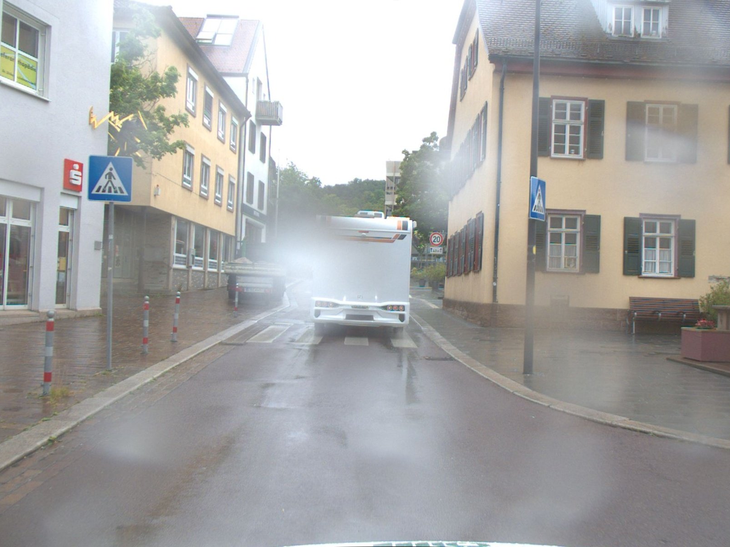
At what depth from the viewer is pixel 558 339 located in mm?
19541

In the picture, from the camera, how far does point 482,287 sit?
832 inches

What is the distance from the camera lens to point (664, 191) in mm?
20268

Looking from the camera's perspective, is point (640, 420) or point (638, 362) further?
point (638, 362)

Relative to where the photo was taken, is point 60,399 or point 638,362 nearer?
point 60,399

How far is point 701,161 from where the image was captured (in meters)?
20.3

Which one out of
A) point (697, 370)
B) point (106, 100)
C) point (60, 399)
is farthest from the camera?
point (106, 100)

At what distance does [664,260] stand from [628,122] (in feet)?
12.5

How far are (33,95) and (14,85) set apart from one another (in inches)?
28.2

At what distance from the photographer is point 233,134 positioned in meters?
42.7

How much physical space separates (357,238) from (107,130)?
7385mm

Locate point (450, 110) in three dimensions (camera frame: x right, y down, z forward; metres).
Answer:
(3.61, -6.56, 30.90)

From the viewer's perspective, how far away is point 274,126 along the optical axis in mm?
49778

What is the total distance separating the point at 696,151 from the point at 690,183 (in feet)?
2.81

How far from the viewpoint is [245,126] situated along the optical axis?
148 feet

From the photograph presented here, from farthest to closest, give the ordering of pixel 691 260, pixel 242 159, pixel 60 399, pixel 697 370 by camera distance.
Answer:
pixel 242 159 > pixel 691 260 > pixel 697 370 > pixel 60 399

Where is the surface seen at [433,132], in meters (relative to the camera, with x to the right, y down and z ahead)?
(3.54, -6.97, 37.96)

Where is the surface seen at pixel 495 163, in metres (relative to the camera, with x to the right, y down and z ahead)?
(3.62, -2.91, 20.35)

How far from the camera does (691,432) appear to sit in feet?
22.8

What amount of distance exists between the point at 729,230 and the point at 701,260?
112 centimetres

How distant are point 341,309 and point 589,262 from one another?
7.88 meters

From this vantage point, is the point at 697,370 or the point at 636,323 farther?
the point at 636,323

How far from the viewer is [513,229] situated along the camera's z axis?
799 inches
